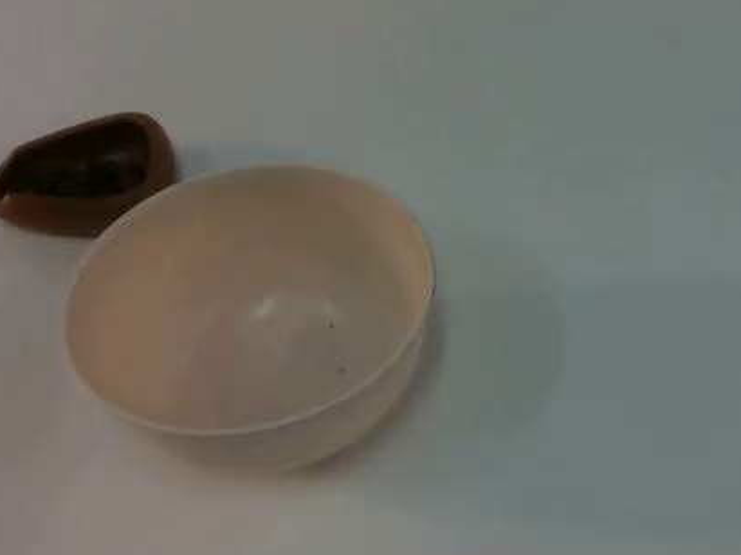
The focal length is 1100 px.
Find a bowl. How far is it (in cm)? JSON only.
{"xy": [246, 312], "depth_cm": 50.8}
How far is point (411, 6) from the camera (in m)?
0.68
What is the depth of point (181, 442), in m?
0.41
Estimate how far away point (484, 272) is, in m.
0.53
